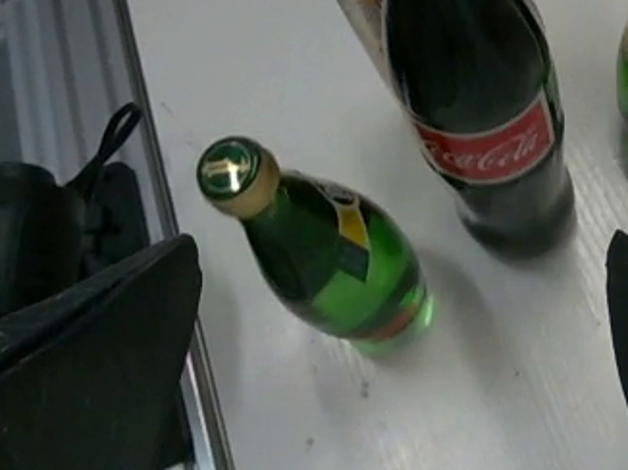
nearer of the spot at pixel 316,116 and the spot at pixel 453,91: The spot at pixel 453,91
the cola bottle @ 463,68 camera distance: 9.6 in
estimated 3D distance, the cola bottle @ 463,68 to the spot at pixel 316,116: 10.2 in
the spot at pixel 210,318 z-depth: 18.9 in
